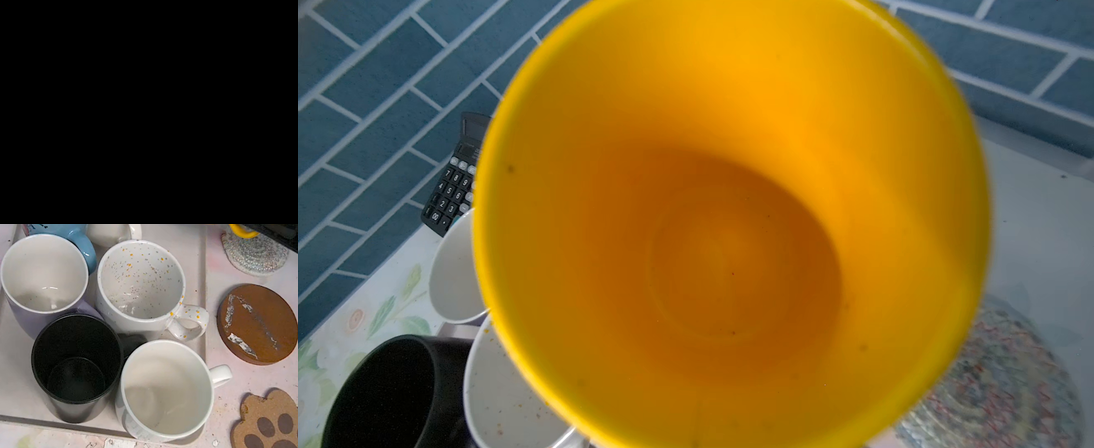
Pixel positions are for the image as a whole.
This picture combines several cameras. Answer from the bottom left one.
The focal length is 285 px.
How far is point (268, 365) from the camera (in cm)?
38.3
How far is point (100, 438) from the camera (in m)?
0.332
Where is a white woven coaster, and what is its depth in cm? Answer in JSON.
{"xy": [254, 256], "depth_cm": 42.7}
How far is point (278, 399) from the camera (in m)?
0.363
